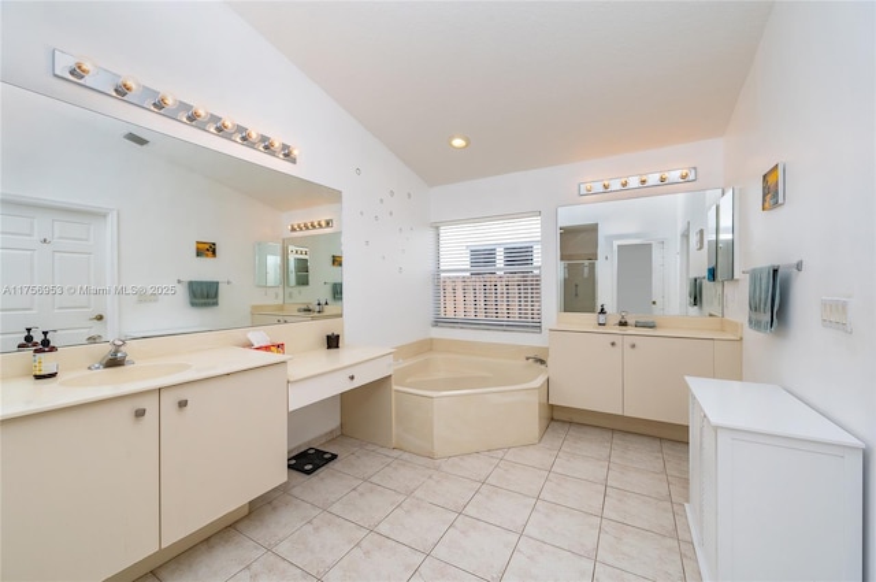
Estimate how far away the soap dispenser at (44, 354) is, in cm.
135.7
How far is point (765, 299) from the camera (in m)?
1.644
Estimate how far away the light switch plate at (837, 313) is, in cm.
117.1
